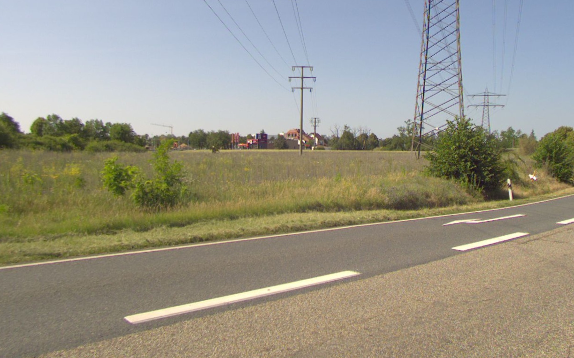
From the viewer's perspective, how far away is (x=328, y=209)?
46.2ft

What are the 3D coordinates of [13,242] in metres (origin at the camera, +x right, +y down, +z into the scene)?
(-5.04, 1.13, 8.86)

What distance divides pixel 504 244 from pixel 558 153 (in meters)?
40.1

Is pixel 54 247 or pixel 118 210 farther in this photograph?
pixel 118 210

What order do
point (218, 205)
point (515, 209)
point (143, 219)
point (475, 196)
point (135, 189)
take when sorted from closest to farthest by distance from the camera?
point (143, 219)
point (218, 205)
point (135, 189)
point (515, 209)
point (475, 196)

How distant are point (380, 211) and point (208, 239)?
699cm

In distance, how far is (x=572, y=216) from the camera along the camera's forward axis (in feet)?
45.5

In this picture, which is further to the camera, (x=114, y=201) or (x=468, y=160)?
(x=468, y=160)

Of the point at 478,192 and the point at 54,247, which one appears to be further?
the point at 478,192

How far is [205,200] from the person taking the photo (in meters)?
13.6

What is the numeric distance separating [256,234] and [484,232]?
510 centimetres

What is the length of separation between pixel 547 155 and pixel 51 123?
74.3m

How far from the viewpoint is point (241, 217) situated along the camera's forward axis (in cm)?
1188

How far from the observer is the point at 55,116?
265 feet

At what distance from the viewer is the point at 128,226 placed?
1026cm

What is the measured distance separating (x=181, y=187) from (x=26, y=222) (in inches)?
206

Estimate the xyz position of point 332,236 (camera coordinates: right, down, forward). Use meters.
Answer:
(0.95, 1.15, 9.64)

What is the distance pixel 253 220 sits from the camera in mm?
11611

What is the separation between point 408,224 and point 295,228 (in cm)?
314

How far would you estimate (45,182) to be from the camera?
1923cm

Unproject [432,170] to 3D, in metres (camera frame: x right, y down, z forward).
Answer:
(7.83, -0.46, 24.84)

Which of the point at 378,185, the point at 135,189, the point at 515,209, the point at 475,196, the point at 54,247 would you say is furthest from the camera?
the point at 475,196

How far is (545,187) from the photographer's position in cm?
3289
